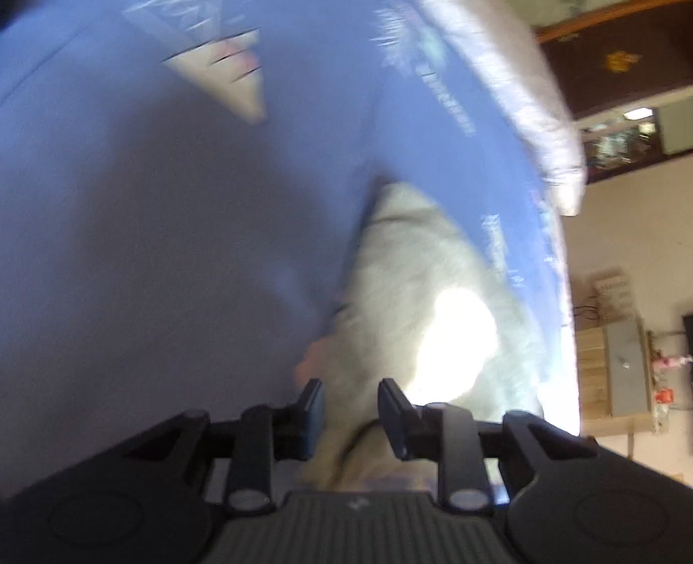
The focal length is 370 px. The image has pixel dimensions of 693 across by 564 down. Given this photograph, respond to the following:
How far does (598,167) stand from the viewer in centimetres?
350.5

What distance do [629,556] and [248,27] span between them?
355mm

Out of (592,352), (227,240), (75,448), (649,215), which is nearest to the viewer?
(75,448)

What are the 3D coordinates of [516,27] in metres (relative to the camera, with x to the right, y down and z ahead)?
(0.578, -0.905, 0.978)

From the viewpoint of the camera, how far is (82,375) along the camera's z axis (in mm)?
127

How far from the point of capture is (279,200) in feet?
0.780

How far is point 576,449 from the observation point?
71 millimetres

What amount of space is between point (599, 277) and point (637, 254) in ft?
0.796

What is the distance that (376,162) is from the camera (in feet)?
1.097

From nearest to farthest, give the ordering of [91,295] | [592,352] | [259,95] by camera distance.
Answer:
1. [91,295]
2. [259,95]
3. [592,352]

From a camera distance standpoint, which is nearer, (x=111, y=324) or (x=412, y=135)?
(x=111, y=324)

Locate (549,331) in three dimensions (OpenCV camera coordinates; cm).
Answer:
(40.1, 9.2, 65.3)

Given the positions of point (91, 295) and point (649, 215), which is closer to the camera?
point (91, 295)

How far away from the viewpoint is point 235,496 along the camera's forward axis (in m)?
0.059

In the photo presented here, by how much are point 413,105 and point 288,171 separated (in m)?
0.268

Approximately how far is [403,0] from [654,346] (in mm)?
1579

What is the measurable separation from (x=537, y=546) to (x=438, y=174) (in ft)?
1.435

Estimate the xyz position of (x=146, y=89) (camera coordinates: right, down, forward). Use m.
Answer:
(-0.118, -0.115, 0.175)

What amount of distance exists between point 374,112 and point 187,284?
27.4 cm

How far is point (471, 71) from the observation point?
2.356 ft

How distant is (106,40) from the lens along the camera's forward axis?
15.5 cm

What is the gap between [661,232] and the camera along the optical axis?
1.359 meters

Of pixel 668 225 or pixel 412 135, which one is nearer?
pixel 412 135
